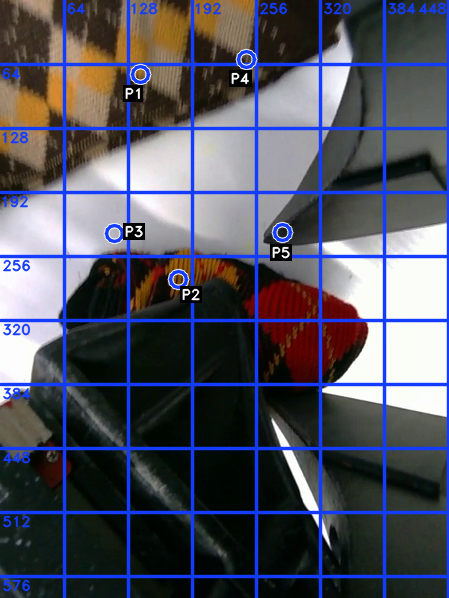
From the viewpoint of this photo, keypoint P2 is 14 cm away.
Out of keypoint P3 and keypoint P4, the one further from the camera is keypoint P3.
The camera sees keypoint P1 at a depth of 13 cm.
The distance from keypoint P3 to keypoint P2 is 4 cm.
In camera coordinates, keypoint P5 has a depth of 13 cm.
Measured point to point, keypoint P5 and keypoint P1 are 7 cm apart.
